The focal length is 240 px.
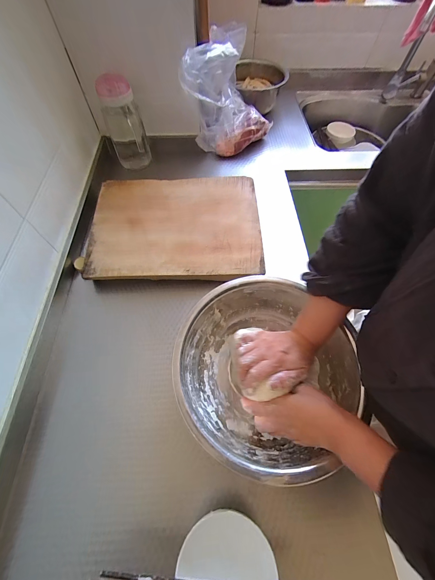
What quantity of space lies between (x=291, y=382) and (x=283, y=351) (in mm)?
44

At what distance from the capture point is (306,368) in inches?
12.99

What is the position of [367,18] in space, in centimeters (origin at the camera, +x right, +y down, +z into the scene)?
(55.5, -100.4, 87.2)

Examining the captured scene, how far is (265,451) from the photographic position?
13.43 inches

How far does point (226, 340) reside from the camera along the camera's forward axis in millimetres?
458

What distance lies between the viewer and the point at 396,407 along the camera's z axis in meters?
0.23

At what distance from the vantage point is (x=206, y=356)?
434 mm

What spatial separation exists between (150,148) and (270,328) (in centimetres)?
65.7

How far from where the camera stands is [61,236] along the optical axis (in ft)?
1.64

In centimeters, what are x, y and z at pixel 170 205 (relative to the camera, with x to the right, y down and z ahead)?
(-11.6, -20.9, 58.2)

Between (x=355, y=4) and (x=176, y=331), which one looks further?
(x=355, y=4)

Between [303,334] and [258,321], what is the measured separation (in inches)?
4.46

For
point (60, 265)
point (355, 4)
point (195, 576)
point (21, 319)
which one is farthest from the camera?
point (355, 4)

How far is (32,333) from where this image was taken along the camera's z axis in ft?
1.34

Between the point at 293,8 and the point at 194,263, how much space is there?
1.04m

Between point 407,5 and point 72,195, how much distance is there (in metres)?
1.33

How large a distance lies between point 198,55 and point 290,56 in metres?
0.63

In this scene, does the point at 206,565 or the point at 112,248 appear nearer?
the point at 206,565

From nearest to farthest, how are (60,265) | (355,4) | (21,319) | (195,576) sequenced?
1. (195,576)
2. (21,319)
3. (60,265)
4. (355,4)

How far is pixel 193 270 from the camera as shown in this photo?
49.4 centimetres

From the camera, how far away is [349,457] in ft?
0.86

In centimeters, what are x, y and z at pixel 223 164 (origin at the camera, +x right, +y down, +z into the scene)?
(1.7, -39.5, 74.4)
